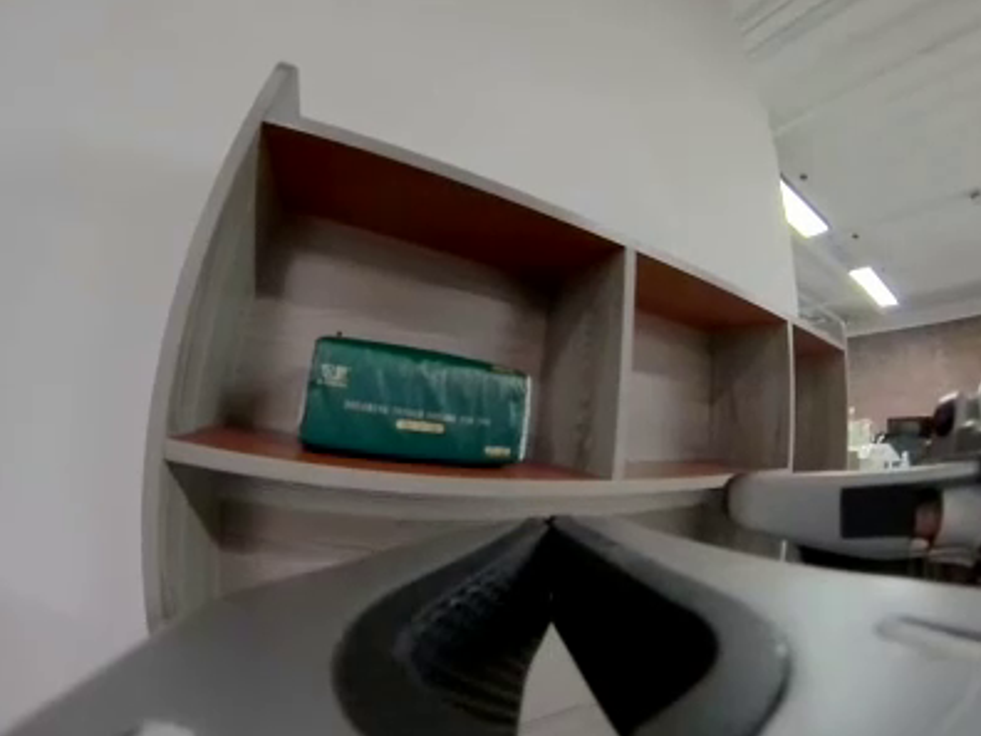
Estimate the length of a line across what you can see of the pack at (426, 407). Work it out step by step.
Real span: about 15.8 cm
Endpoints: (306, 390), (529, 422)
Span in pixels = sqrt((529 - 306)^2 + (422 - 390)^2) = 225 px
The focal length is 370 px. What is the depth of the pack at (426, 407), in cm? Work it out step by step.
Depth = focal length * real span / span in pixels = 370 * 15.8 / 225 = 26.0 cm
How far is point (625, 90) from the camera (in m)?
0.57
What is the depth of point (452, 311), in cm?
37.5
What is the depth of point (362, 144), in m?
0.22
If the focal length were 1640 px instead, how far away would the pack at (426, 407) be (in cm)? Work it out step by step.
Depth = focal length * real span / span in pixels = 1640 * 15.8 / 225 = 115.2 cm
